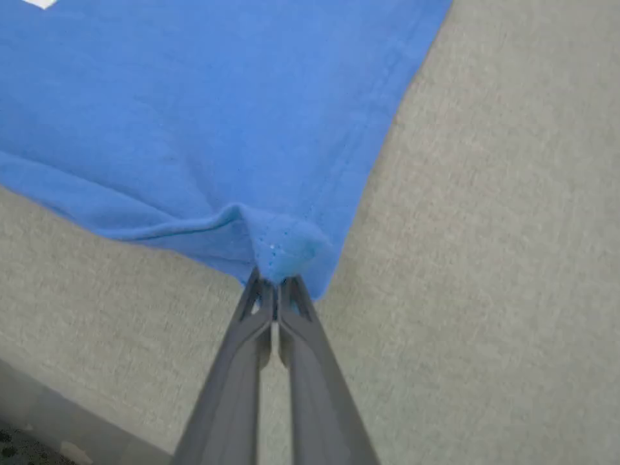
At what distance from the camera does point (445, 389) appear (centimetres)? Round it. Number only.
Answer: 16
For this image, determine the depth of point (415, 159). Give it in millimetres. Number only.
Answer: 173
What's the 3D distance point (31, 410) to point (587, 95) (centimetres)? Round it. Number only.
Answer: 37
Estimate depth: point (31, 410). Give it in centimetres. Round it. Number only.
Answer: 13
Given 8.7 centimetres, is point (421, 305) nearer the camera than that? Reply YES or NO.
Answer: NO
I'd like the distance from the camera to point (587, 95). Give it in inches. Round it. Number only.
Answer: 9
